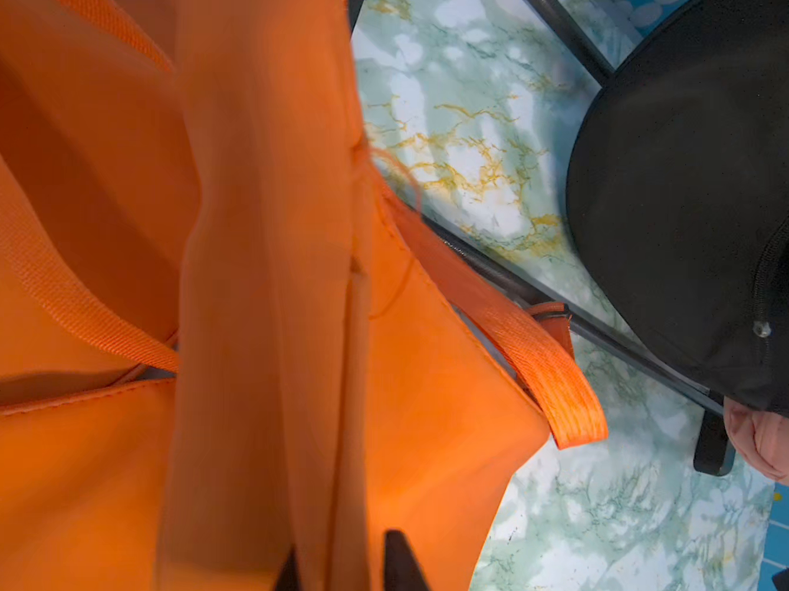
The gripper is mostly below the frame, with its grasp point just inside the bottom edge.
(1) distance from fingertips to the strap at (118, 333) in cm? A rough figure will do. Answer in a sentence.
Solution: It measures 12 cm.
(2) Could you work out how far sideways the hand needs to shift to line up with the bag at (732, 211) in cm? A rough figure will do. Tell me briefly.
Solution: Estimate: 27 cm to the right.
(3) Does the robot need to move its hand up or down, as its camera sees things, to point at the bag at (732, 211)? Answer in a sentence.
Solution: Move the hand up.
(4) What depth would a depth sensor at the camera report for the bag at (732, 211) in cm? A rough figure will do. Tell me briefly.
Solution: About 28 cm from the camera.
